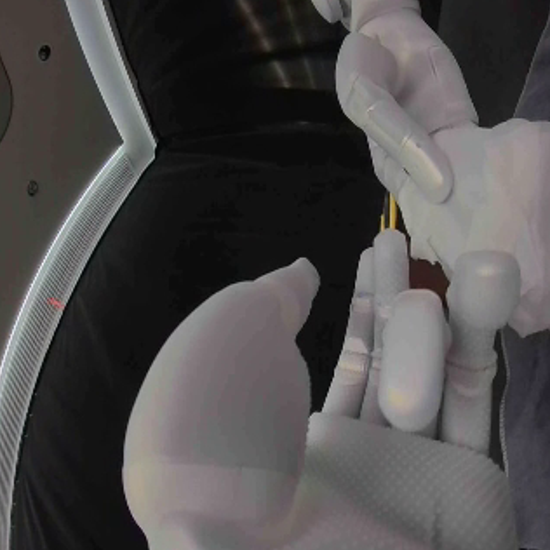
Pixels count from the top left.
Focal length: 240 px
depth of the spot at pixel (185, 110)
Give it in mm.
Roughly 1231 mm

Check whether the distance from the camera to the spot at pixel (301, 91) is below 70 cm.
No

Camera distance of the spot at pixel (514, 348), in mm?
Roughly 136 mm

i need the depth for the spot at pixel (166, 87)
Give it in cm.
Roughly 115.6 cm

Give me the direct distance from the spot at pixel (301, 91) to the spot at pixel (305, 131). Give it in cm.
Roughly 16.3 cm

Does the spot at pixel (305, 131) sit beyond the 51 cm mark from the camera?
Yes

